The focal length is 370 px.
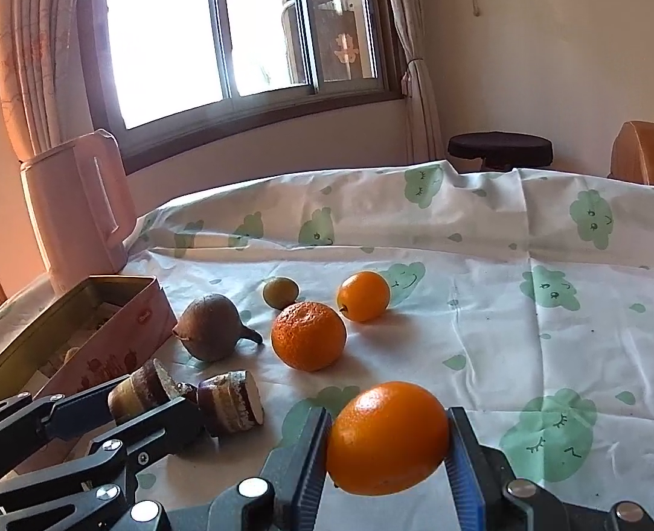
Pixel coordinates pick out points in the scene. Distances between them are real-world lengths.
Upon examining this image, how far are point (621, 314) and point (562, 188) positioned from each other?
6.23 inches

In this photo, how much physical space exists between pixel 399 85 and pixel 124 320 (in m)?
2.314

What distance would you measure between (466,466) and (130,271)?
50.3cm

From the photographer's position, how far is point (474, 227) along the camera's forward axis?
12.91 inches

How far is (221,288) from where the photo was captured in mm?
357

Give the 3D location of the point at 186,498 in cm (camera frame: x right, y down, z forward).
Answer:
(-7.8, 11.5, 15.5)

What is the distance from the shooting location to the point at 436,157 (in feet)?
7.446

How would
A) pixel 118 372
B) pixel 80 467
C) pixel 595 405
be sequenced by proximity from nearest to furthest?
pixel 80 467 → pixel 595 405 → pixel 118 372

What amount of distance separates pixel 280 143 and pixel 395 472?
1.655 meters

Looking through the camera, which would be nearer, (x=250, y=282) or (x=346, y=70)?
(x=250, y=282)

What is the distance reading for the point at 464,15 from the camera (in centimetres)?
193.4

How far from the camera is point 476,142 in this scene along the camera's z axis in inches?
72.38

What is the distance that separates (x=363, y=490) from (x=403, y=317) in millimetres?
172

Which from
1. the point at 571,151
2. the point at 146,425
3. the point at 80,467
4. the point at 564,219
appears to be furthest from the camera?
the point at 571,151

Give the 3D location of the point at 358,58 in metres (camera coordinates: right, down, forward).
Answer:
(0.142, -1.283, 2.021)

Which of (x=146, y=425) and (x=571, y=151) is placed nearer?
(x=146, y=425)

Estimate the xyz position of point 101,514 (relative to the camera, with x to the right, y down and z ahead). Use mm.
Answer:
(-62, 59, 66)

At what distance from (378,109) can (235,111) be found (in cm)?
92.3

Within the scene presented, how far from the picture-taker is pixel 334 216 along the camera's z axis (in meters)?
0.401

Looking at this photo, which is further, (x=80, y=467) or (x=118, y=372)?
(x=118, y=372)

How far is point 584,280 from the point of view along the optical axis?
0.250 m

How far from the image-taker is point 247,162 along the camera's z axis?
150.8cm

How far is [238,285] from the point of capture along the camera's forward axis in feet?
1.167
